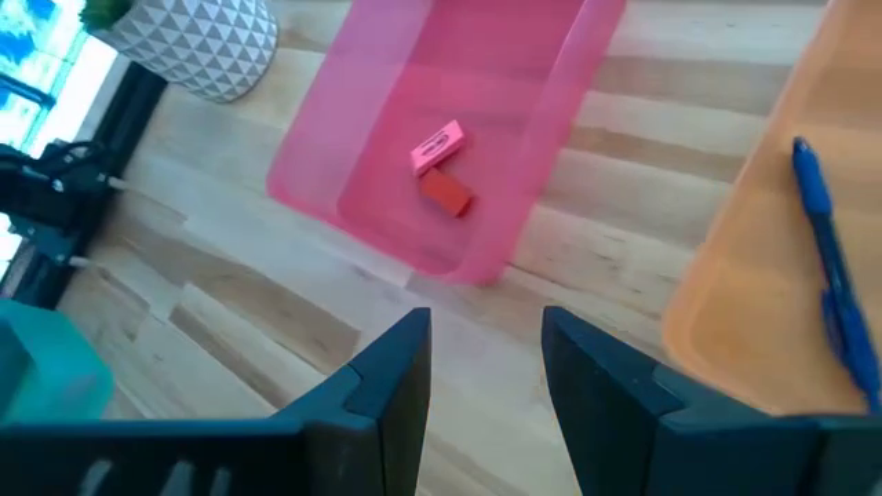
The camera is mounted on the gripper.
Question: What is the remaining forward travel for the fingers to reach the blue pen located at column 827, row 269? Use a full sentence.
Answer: Ignoring sideways offset, the blue pen located at column 827, row 269 is ahead of the fingertips along the gripper's pointing direction by 4.4 in.

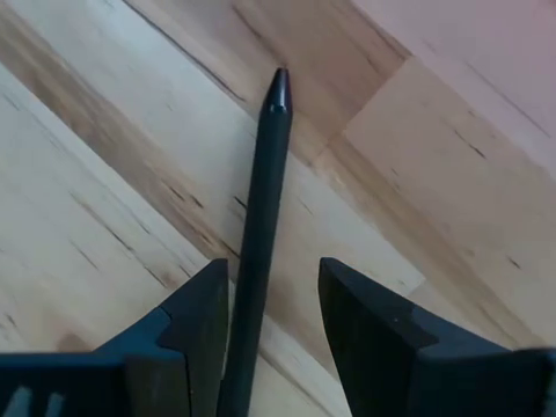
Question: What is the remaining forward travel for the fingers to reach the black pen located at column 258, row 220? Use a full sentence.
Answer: Ignoring sideways offset, the black pen located at column 258, row 220 is ahead of the fingertips along the gripper's pointing direction by 0.5 in.

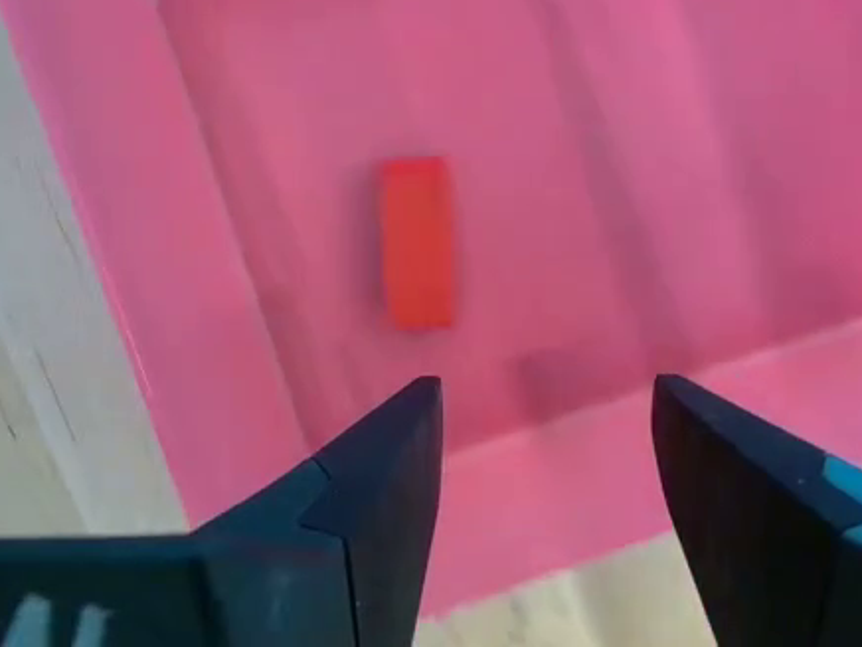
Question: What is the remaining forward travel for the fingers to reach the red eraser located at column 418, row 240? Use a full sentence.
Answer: Ignoring sideways offset, the red eraser located at column 418, row 240 is ahead of the fingertips along the gripper's pointing direction by 3.4 in.

